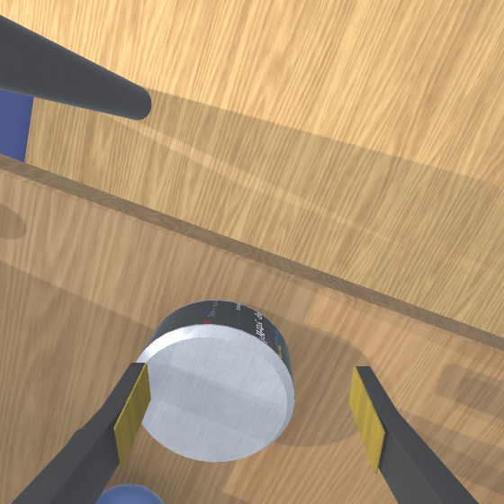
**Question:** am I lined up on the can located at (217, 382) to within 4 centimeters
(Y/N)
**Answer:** Y

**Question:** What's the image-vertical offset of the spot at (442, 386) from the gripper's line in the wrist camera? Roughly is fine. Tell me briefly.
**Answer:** 3 centimeters down.

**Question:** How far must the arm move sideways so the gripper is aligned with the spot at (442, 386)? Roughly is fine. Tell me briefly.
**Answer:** Best guess: 12 centimeters to the right.

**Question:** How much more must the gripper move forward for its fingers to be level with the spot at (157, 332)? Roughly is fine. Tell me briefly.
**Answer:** 2 centimeters ahead.

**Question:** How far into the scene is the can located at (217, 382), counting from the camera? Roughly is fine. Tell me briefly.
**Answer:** Maybe 16 centimeters.

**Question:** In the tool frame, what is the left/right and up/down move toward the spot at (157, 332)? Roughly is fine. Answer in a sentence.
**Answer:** Move the gripper 5 centimeters to the left and 2 centimeters up.

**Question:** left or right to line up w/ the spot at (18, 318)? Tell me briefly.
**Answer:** I'd say left.

